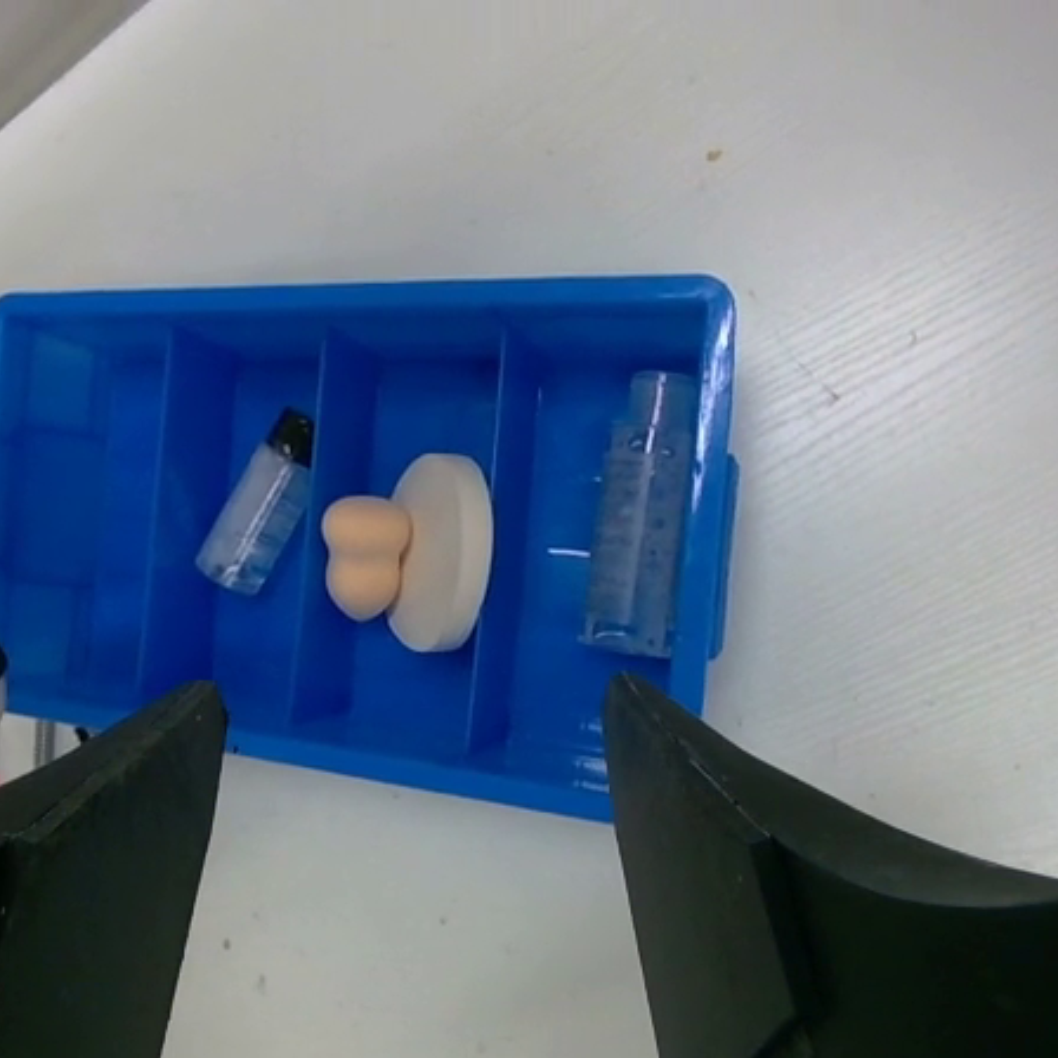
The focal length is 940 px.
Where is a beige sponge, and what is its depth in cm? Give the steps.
Location: (362, 556)
Opposite edges: (367, 497), (367, 619)
Size in the image = 619 - 497 = 122 px
Physical size ~ 5.5 cm
Distance from the camera = focal length * physical size / size in the image = 940 * 5.5 / 122 = 42.4 cm
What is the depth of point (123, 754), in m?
0.108
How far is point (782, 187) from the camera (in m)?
0.403
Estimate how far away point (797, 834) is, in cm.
8.2
